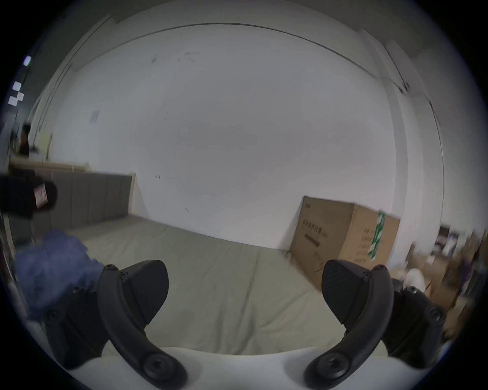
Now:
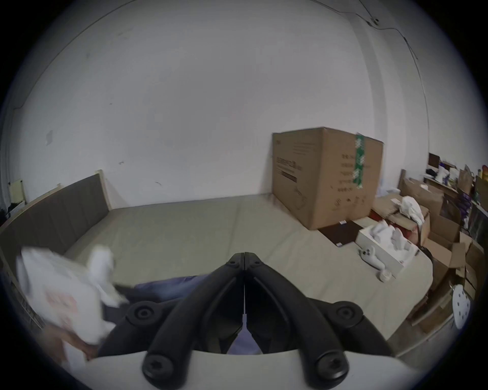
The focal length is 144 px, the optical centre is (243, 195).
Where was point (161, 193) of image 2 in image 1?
[186, 219]
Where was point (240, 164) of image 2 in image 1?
[268, 217]
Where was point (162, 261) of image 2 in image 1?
[179, 287]
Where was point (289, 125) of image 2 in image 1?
[320, 192]
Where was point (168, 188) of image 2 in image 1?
[194, 218]
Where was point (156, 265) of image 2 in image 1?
[173, 289]
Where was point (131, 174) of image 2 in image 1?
[163, 190]
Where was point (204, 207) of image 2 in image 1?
[224, 248]
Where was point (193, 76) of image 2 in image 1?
[248, 123]
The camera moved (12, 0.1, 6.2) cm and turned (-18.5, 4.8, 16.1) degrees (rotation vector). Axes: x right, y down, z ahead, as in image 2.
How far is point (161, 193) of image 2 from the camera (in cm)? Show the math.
In image 1: (186, 219)
Lens distortion: too large to triangulate
Estimated depth ≈ 105.0 cm
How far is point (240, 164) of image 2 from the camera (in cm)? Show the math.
In image 1: (268, 217)
Lens distortion: small
With the camera's turn undone = (268, 217) rotated by (18.5, -4.8, -16.1) degrees = (255, 165)
Shift in x = 255 - 240 = 15 px
Pixels from centre = 255 - 243 = 12 px
Depth = (focal length · move right - pixels from centre · move ahead) / shift = (144 · 12 - 12 · 6.2) / 15 = (1728 - 74.4) / 15 = 1653.6 / 15 = 110.2 cm
